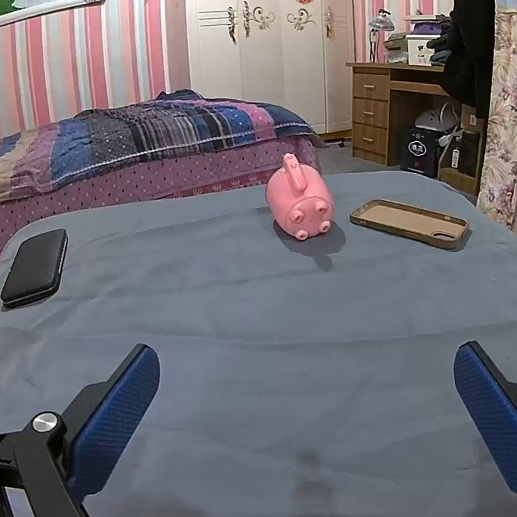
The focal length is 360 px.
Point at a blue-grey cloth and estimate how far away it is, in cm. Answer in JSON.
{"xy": [305, 319], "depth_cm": 30.6}
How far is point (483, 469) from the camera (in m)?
0.170
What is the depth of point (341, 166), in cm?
250.4
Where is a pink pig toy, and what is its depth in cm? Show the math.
Position in the image: (300, 202)
Endpoints: (283, 155), (313, 237)
Size in the image = sqrt((313 - 283)^2 + (237 - 155)^2) = 87 px
True size: about 10.3 cm
Depth = focal length * true size / size in the image = 360 * 10.3 / 87 = 42.6 cm
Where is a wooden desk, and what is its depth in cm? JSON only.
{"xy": [393, 109], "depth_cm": 231.9}
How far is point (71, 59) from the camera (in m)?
2.197
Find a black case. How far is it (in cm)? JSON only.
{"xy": [34, 268], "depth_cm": 35.6}
